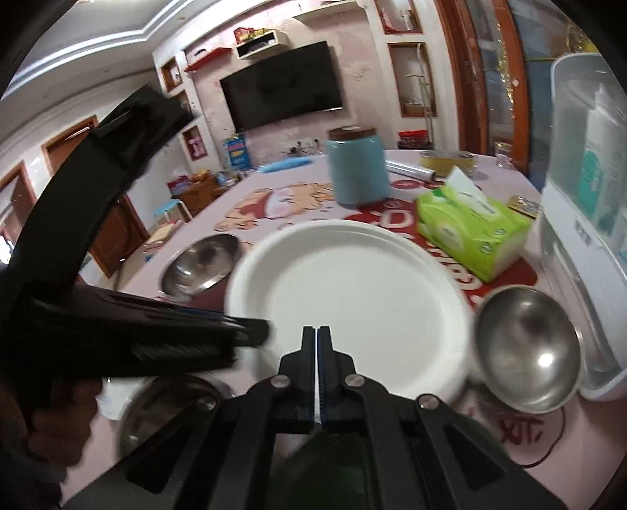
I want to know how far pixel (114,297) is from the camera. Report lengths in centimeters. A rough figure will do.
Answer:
10
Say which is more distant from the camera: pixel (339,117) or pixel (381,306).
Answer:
pixel (339,117)
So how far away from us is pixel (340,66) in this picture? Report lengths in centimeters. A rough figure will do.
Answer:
138
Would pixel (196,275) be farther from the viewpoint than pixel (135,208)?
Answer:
No.
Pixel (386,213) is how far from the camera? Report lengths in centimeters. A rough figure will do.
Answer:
38
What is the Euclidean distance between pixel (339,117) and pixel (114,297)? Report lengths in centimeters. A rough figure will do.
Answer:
208
